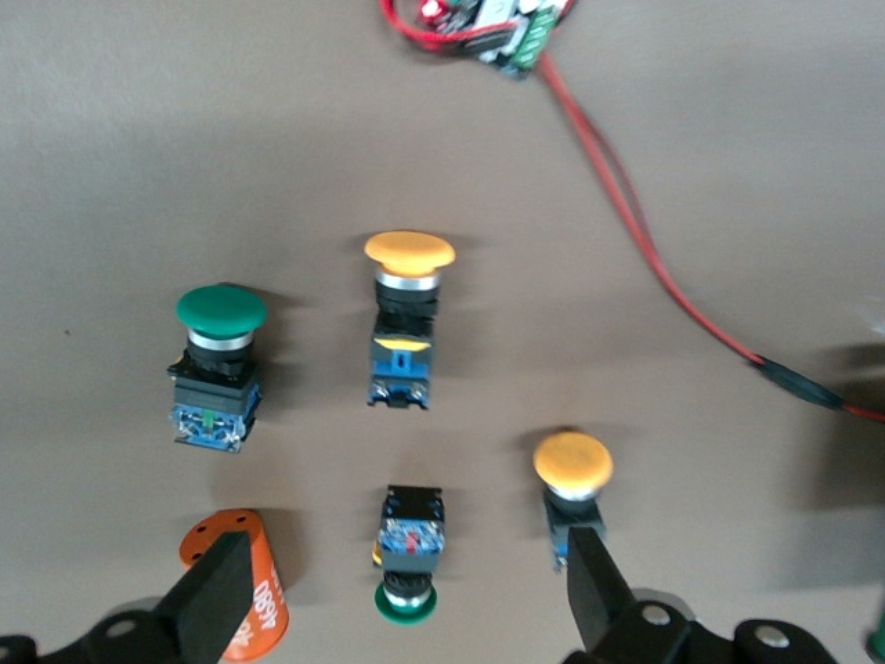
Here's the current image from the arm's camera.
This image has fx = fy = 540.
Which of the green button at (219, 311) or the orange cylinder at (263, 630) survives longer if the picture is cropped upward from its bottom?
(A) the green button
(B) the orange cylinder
(A) the green button
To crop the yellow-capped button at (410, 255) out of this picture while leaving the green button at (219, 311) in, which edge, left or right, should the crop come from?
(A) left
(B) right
(B) right
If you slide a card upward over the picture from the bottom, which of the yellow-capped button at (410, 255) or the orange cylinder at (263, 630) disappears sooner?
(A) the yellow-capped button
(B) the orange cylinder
(B) the orange cylinder
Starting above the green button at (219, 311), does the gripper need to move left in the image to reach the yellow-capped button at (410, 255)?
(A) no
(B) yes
(A) no
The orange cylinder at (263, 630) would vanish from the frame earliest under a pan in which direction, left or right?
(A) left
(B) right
(B) right
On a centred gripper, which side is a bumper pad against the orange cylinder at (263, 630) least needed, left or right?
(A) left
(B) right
(B) right
